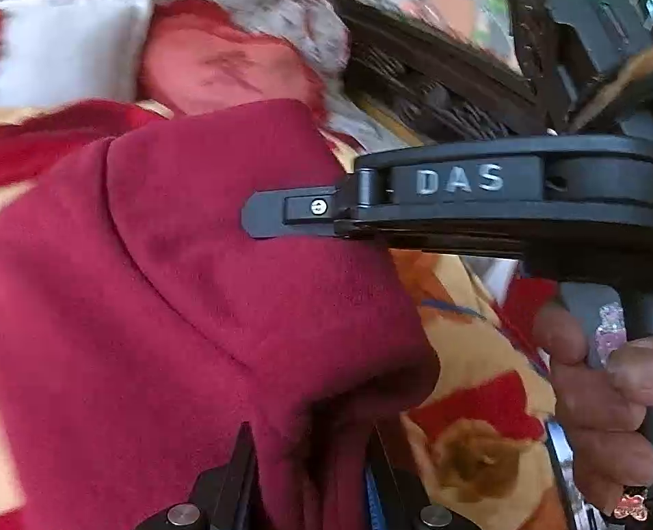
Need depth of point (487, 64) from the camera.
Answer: It's 35.7 in away.
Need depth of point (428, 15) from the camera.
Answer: It's 42.5 in away.
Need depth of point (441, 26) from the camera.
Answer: It's 40.3 in away.
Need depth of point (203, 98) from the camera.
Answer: It's 28.4 in away.
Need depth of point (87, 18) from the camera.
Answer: It's 22.4 in away.
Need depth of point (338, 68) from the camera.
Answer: It's 41.1 in away.
